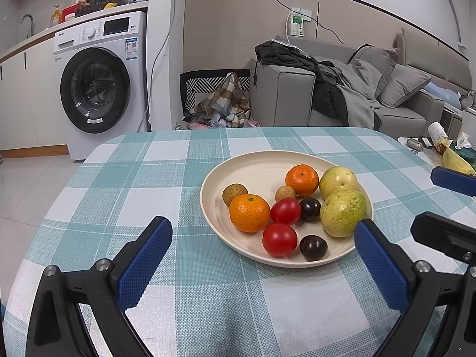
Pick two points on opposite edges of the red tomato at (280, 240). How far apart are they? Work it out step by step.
Actual size: about 3.1 cm
Endpoints: (262, 240), (297, 240)
Apparent size = 297 - 262 = 35 px
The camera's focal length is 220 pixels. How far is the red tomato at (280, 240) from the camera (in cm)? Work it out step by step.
Depth = focal length * actual size / apparent size = 220 * 3.1 / 35 = 19.5 cm
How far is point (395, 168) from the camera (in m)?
0.359
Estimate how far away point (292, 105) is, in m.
0.983
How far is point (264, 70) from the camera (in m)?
1.089
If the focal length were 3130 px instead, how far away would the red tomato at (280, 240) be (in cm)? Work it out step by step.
Depth = focal length * actual size / apparent size = 3130 * 3.1 / 35 = 277.2 cm
